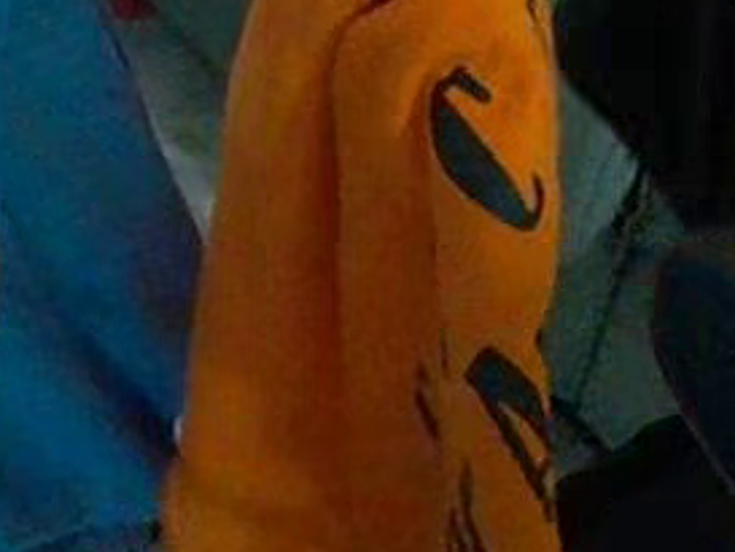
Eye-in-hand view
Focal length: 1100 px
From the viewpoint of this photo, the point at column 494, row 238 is 6.3in away.
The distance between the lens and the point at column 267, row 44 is 6.9in.
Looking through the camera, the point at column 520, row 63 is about 6.5in away.
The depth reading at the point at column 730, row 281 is 3.7in.
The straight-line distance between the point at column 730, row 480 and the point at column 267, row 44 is 4.3in.
